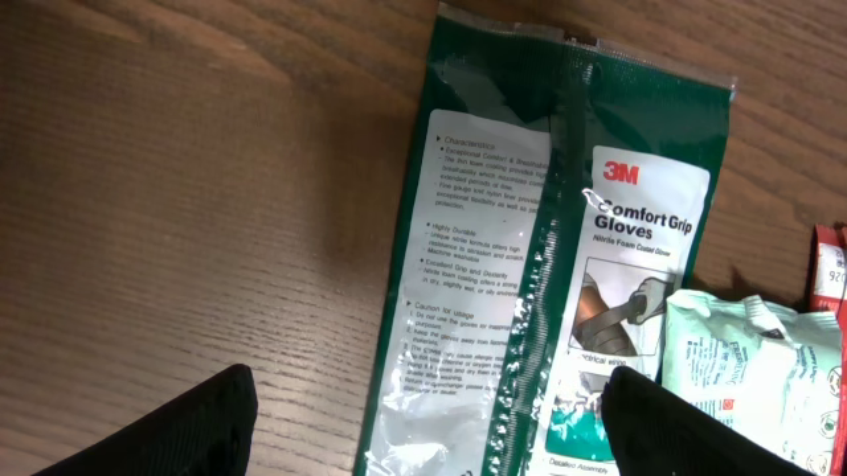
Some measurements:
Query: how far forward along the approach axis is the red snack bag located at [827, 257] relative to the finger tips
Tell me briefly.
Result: About 106 millimetres.
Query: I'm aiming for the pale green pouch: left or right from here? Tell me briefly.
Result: Right, that's it.
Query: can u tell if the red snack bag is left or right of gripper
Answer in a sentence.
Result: I'd say right.
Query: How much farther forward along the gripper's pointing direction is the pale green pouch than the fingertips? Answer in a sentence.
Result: The pale green pouch is 69 millimetres ahead.
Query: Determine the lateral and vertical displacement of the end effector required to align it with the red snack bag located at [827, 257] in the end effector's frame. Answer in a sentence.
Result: The gripper should go 190 millimetres right and 24 millimetres down.
